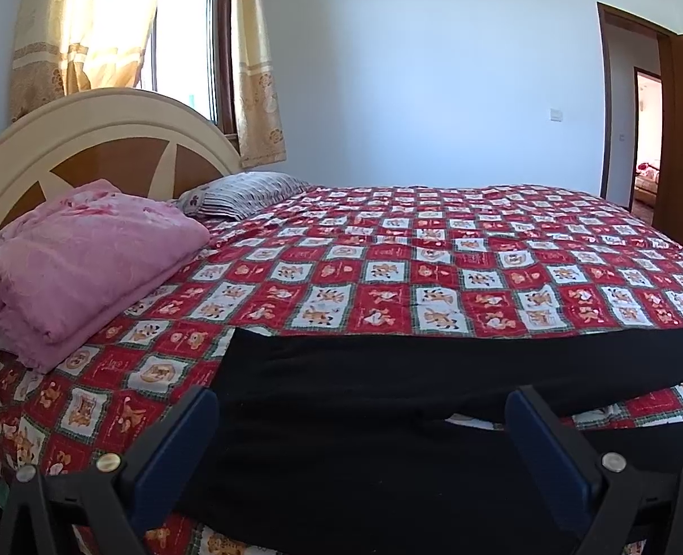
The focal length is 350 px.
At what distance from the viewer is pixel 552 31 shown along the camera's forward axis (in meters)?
1.653

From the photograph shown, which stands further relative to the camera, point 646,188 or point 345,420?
point 646,188

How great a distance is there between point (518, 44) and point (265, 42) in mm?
1691

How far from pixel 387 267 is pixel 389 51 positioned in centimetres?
204.0

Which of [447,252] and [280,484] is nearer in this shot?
[280,484]

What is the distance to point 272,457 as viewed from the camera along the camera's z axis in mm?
294

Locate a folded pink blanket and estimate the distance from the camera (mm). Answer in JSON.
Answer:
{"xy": [77, 266], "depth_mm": 471}

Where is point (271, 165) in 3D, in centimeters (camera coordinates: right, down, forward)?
(-40.9, -64.7, 189.7)

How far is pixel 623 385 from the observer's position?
30.8 cm

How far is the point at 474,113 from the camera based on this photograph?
2.076 m

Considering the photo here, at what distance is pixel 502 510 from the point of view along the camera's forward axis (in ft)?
0.713

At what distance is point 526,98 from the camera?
193.6 cm

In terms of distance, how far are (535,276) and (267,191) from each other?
1.068m

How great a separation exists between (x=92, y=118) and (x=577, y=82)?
2810 mm

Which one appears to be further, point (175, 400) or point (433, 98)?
point (433, 98)

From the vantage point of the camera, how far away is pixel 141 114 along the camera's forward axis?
3.292 ft

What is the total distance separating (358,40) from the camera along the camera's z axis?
1999 millimetres

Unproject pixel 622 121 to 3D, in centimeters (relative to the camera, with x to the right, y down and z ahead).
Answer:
(341.3, -198.8, 287.7)

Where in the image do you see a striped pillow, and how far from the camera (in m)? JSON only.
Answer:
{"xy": [246, 192], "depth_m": 1.267}
